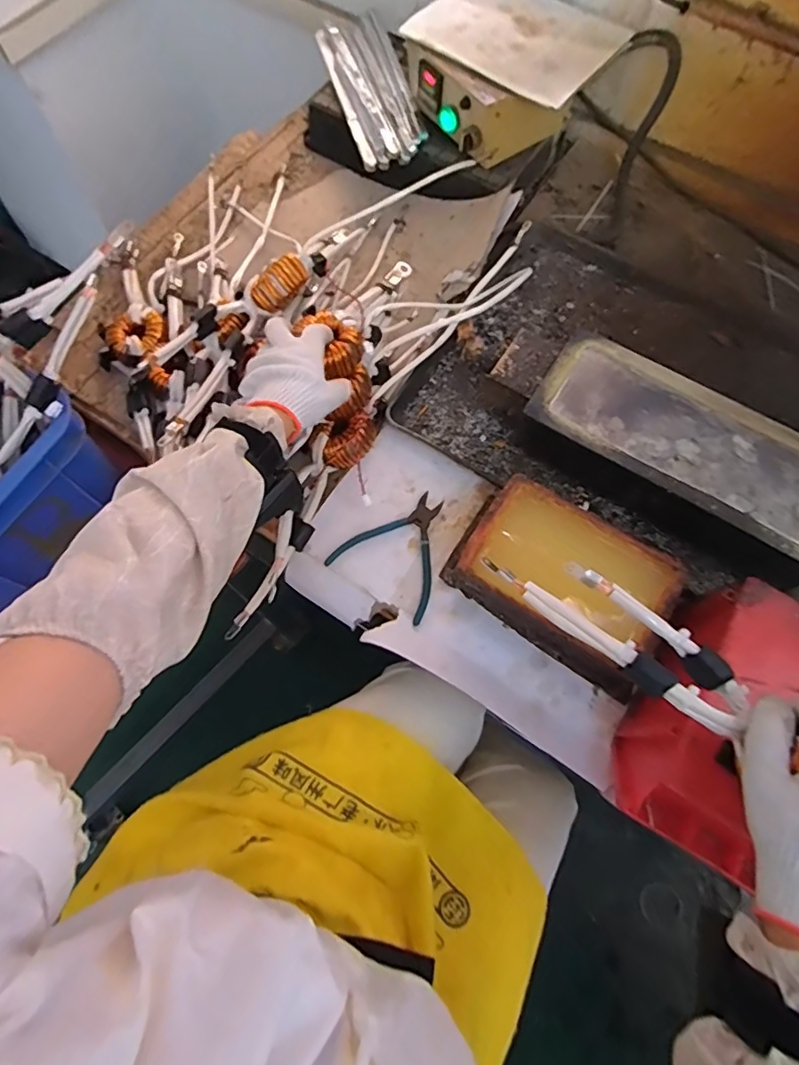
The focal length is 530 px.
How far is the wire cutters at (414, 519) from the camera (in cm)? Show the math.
Endpoints: (427, 492), (414, 626)
True size ~ 15.1 cm
Apparent size = sqrt((427 - 414)**2 + (626 - 492)**2) = 135 px
Distance = focal length * true size / apparent size = 530 * 15.1 / 135 = 59.3 cm
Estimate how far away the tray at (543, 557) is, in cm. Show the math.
Endpoints: (463, 536), (656, 645)
True size ~ 23.2 cm
Apparent size = sqrt((656 - 463)**2 + (645 - 536)**2) = 222 px
Distance = focal length * true size / apparent size = 530 * 23.2 / 222 = 55.4 cm
